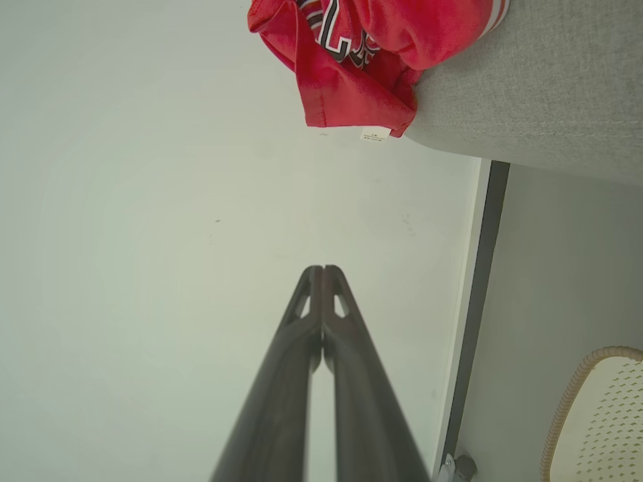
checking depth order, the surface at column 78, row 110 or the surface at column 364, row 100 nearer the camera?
The surface at column 364, row 100
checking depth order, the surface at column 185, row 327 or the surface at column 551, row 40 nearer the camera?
The surface at column 551, row 40
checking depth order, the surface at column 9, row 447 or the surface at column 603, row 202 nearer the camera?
The surface at column 603, row 202
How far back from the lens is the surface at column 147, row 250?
~26.0 inches
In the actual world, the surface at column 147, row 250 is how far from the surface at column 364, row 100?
~22.1 inches
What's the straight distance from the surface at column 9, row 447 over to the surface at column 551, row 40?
~52.3 inches
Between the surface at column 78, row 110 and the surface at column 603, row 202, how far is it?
~33.3 inches
